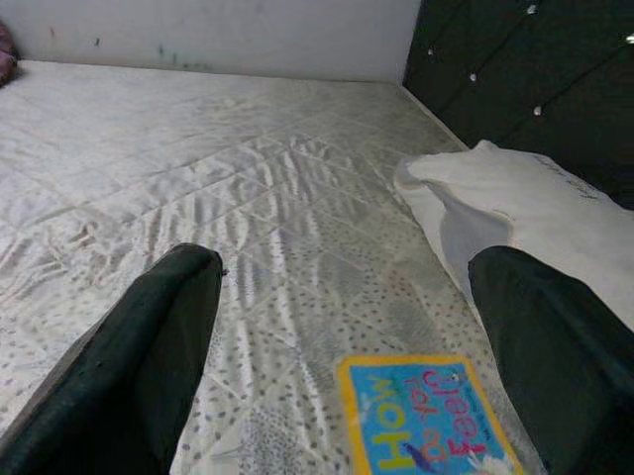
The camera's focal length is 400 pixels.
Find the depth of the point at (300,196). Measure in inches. 32.9 inches.
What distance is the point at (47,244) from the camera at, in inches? 25.1 inches.
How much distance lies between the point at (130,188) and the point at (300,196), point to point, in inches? 13.1 inches.
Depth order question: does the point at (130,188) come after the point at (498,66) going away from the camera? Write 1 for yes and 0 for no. 0
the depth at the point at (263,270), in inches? 25.5 inches.
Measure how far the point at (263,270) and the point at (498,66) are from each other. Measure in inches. 31.5 inches.
